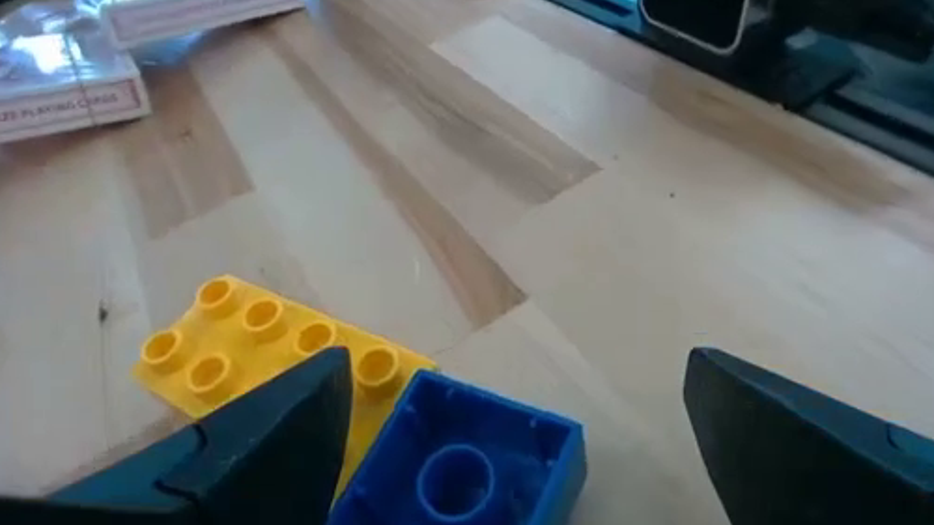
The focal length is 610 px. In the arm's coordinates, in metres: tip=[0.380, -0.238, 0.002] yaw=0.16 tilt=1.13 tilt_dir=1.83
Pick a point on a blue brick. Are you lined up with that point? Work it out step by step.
Blue brick: at (454, 490)
Where the gripper would land, going straight down: (538, 414)
Offset right in the image ≈ -0.015 m
Offset up in the image ≈ -0.018 m
Image right, in the arm's axes = (cos(yaw), sin(yaw)) = (cos(0.16), sin(0.16)) = (0.987, 0.159)
Image up, in the arm's axes = (-sin(yaw), cos(yaw)) = (-0.159, 0.987)
Move = offset right × image right + offset up × image up = -0.015 × (0.987, 0.159) + (-0.018) × (-0.159, 0.987) = (-0.012, -0.020) m
New position = tip + move = (0.380, -0.238) + (-0.012, -0.020) = (0.368, -0.258) m
Distance to move = √((-0.012)² + (-0.020)²) = 0.023 m
Lined up (within 0.02 m)? 0.023 ≥ 0.02, so no
